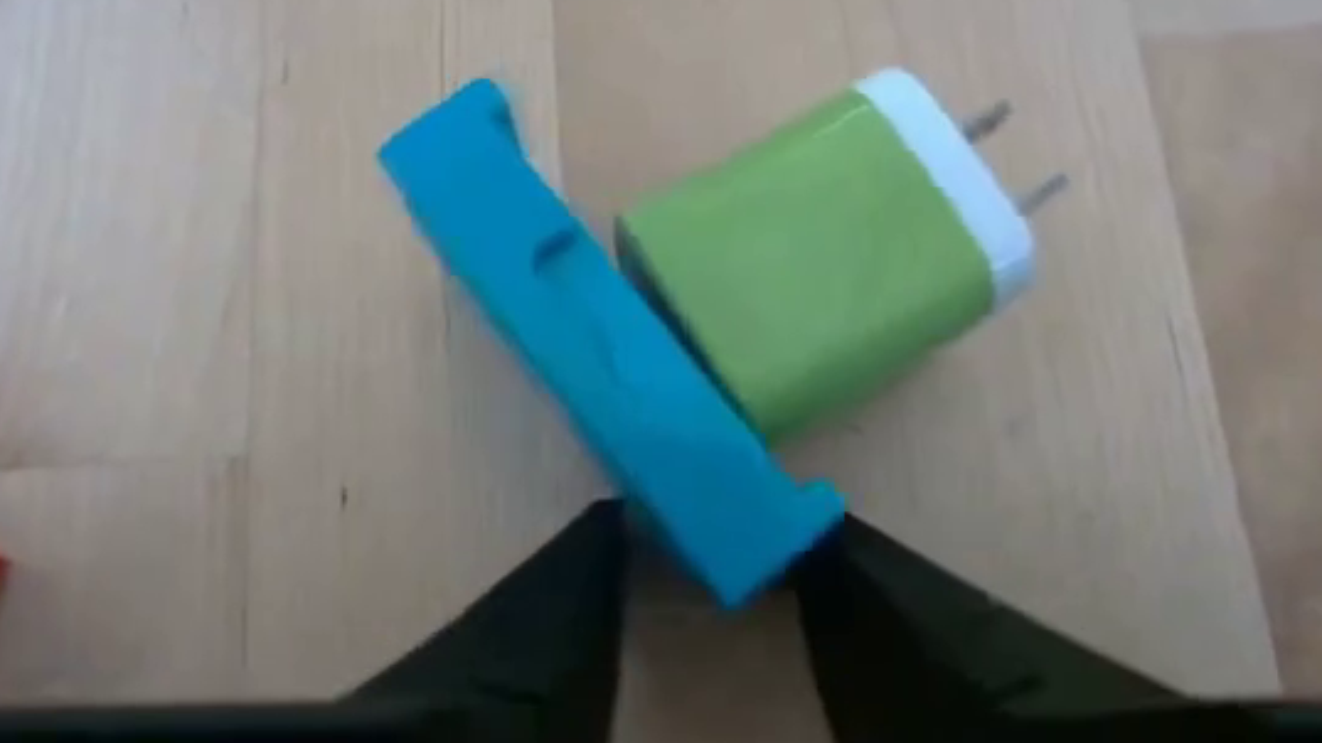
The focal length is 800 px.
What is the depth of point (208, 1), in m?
0.13
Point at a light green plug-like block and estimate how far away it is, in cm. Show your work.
Position in the image: (828, 252)
Edges: (690, 341), (975, 151)
Size in the image = √((975 − 690)² + (341 − 151)²) = 343 px
Physical size ≈ 3.7 cm
Distance from the camera = focal length × physical size ÷ size in the image = 800 × 3.7 ÷ 343 = 8.6 cm
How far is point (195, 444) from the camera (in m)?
0.11
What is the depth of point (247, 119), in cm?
12.3
